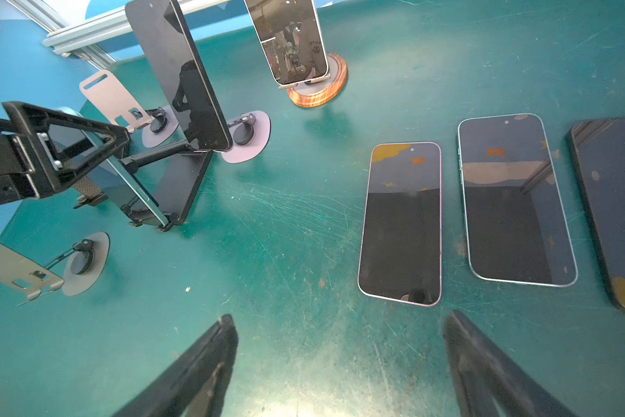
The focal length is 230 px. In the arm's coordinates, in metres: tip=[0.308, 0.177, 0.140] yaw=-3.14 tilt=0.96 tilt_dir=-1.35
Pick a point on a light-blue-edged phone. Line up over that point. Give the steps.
Light-blue-edged phone: pixel (139, 188)
Going straight down, the gripper lands at: (375, 320)
Error right in the picture ≈ -0.243 m
Error up in the picture ≈ 0.122 m
Picture right, in the arm's axes = (cos(yaw), sin(yaw)) = (cos(-3.14), sin(-3.14)) = (-1.000, -0.002)
Picture up, in the arm's axes = (-sin(yaw), cos(yaw)) = (0.002, -1.000)
Move = error right · picture right + error up · picture up = -0.243 · (-1.000, -0.002) + 0.122 · (0.002, -1.000) = (0.243, -0.122) m
Goal = tip + move = (0.308, 0.177) + (0.243, -0.122) = (0.551, 0.055) m
Distance to move = √(0.243² + (-0.122)²) = 0.272 m
Lined up already (within 0.02 m)? 0.272 ≥ 0.02, so no
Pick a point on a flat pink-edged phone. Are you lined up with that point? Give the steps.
Flat pink-edged phone: pixel (400, 223)
Going straight down, the gripper lands at: (375, 320)
Error right in the picture ≈ 0.031 m
Error up in the picture ≈ 0.078 m
Picture right, in the arm's axes = (cos(yaw), sin(yaw)) = (cos(-3.14), sin(-3.14)) = (-1.000, -0.002)
Picture up, in the arm's axes = (-sin(yaw), cos(yaw)) = (0.002, -1.000)
Move = error right · picture right + error up · picture up = 0.031 · (-1.000, -0.002) + 0.078 · (0.002, -1.000) = (-0.031, -0.078) m
Goal = tip + move = (0.308, 0.177) + (-0.031, -0.078) = (0.277, 0.099) m
Distance to move = √((-0.031)² + (-0.078)²) = 0.084 m
Lined up (within 0.02 m)? 0.084 ≥ 0.02, so no
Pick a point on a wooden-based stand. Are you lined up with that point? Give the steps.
Wooden-based stand: pixel (320, 90)
Going straight down, the gripper lands at: (375, 320)
Error right in the picture ≈ -0.053 m
Error up in the picture ≈ 0.261 m
Picture right, in the arm's axes = (cos(yaw), sin(yaw)) = (cos(-3.14), sin(-3.14)) = (-1.000, -0.002)
Picture up, in the arm's axes = (-sin(yaw), cos(yaw)) = (0.002, -1.000)
Move = error right · picture right + error up · picture up = -0.053 · (-1.000, -0.002) + 0.261 · (0.002, -1.000) = (0.054, -0.261) m
Goal = tip + move = (0.308, 0.177) + (0.054, -0.261) = (0.362, -0.084) m
Distance to move = √(0.054² + (-0.261)²) = 0.267 m
Lined up (within 0.02 m)? 0.267 ≥ 0.02, so no
